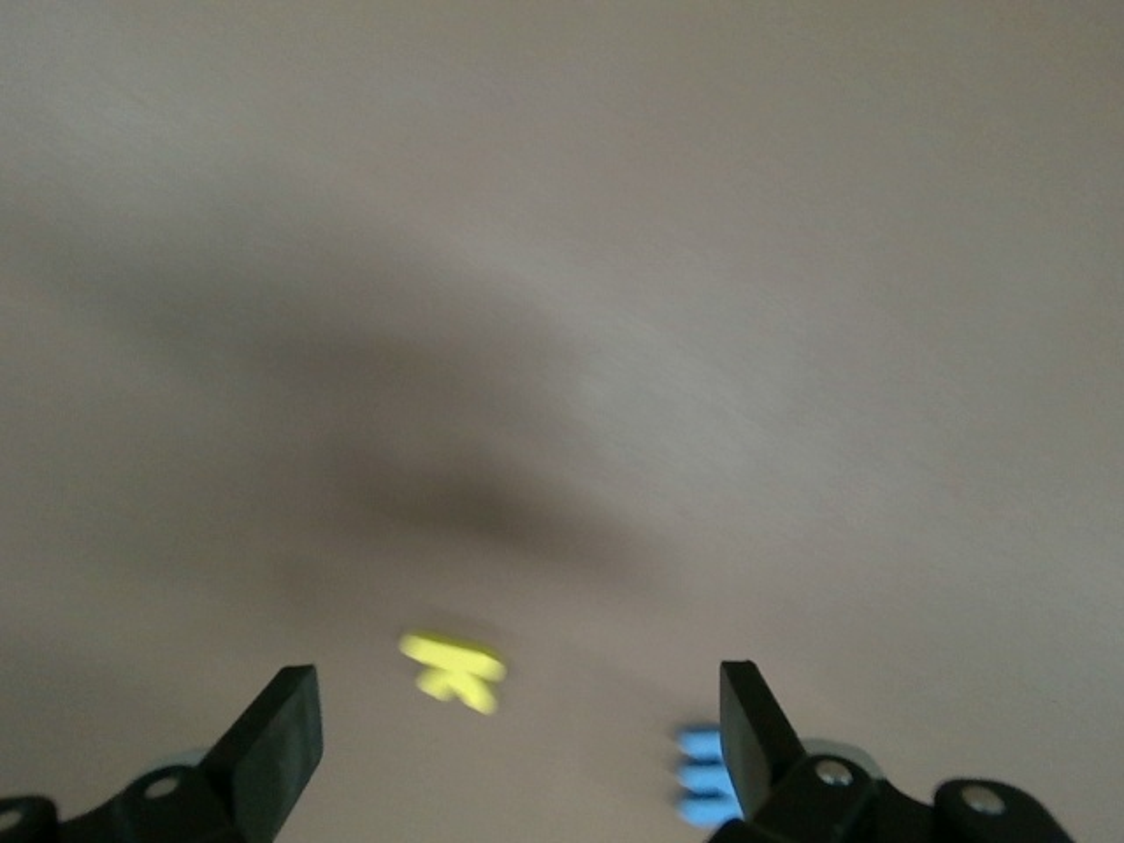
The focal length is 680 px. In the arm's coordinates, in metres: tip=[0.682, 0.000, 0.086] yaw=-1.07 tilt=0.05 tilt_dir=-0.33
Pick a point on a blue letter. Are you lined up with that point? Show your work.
Blue letter: at (699, 780)
Spot straight below the gripper: (525, 565)
Error right in the picture: about 0.066 m
Error up in the picture: about -0.088 m
Picture right, in the arm's axes = (cos(yaw), sin(yaw)) = (cos(-1.07), sin(-1.07)) = (0.480, -0.877)
Picture up, in the arm's axes = (-sin(yaw), cos(yaw)) = (0.877, 0.480)
Move = error right * picture right + error up * picture up = 0.066 * (0.480, -0.877) + (-0.088) * (0.877, 0.480) = (-0.045, -0.100) m
New position = tip + move = (0.682, 0.000) + (-0.045, -0.100) = (0.637, -0.100) m
Distance to move = sqrt((-0.045)^2 + (-0.100)^2) = 0.110 m
Lined up (within 0.02 m)? 0.110 >= 0.02, so no
